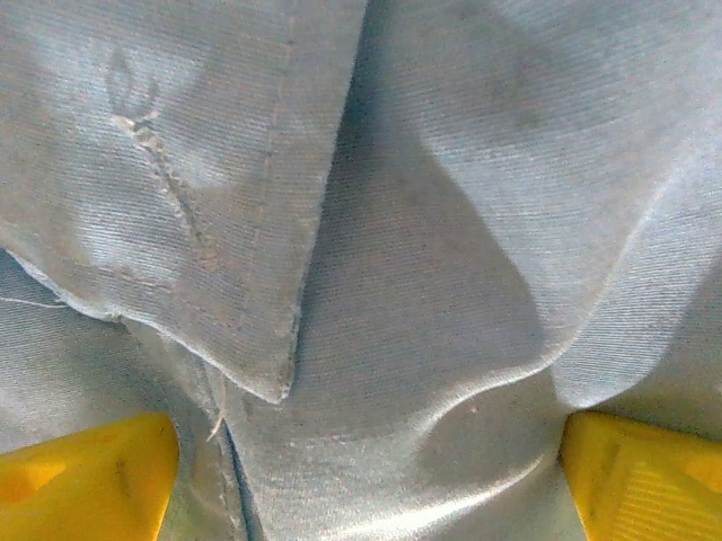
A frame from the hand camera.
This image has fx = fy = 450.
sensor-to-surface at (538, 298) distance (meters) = 0.077
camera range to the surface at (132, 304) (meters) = 0.074
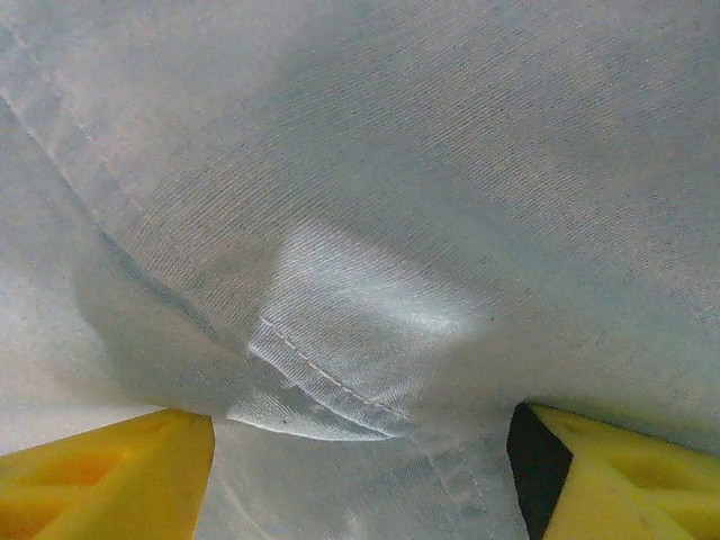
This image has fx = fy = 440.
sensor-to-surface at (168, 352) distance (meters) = 0.095
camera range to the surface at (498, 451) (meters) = 0.093
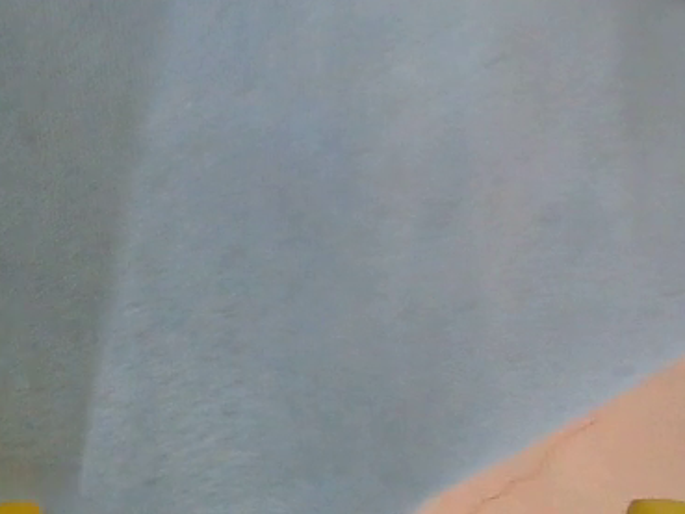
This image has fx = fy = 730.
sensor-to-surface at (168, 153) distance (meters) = 0.126
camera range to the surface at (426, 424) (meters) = 0.169
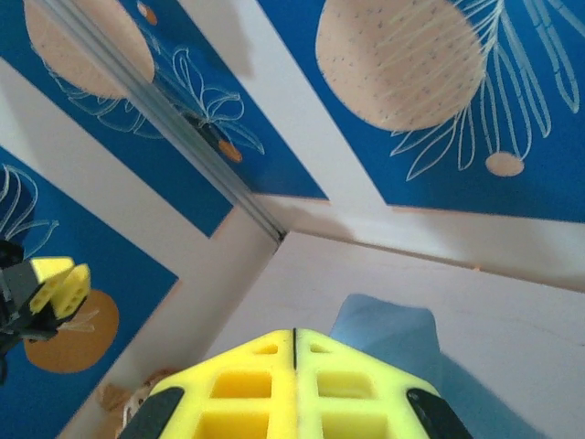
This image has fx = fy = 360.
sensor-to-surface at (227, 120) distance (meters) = 0.640
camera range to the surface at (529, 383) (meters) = 0.418
